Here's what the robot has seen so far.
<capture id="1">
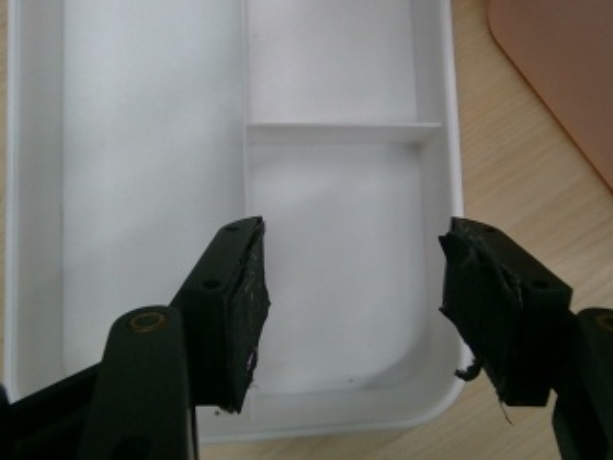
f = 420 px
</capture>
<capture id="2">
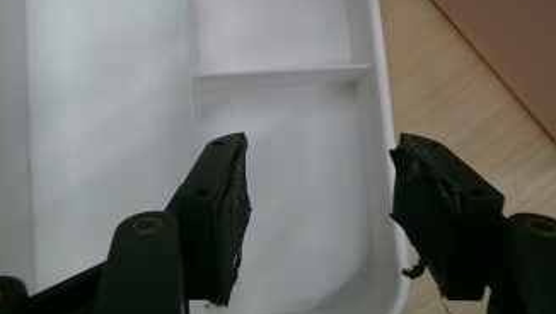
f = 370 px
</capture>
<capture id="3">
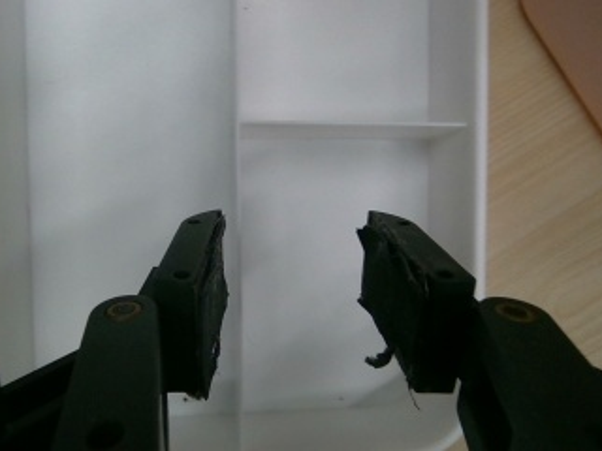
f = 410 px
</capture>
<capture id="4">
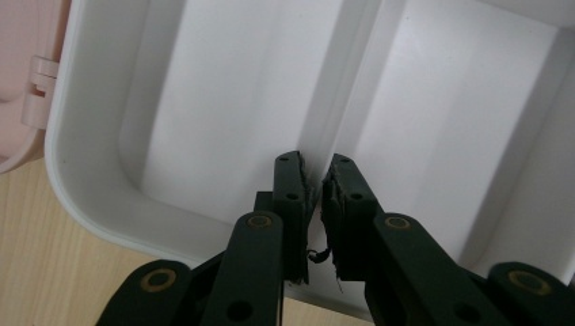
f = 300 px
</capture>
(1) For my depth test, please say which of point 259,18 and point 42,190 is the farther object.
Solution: point 42,190
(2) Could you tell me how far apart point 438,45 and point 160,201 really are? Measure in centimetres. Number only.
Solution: 18.1
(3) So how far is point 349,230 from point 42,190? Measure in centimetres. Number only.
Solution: 24.8
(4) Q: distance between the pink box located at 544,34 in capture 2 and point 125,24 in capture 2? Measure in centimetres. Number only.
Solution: 17.8
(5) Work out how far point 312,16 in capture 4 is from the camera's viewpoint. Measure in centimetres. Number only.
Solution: 15.7
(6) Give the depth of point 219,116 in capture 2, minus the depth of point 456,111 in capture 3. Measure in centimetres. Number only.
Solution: 2.5
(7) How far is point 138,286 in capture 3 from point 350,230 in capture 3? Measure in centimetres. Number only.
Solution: 8.2
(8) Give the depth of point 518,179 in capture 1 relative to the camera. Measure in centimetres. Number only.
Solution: 18.4
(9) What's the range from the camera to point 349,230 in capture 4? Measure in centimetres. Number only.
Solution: 8.0
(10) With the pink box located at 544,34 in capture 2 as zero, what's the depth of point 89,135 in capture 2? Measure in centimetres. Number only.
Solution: 3.0
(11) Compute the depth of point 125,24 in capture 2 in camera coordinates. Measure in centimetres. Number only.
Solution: 17.1
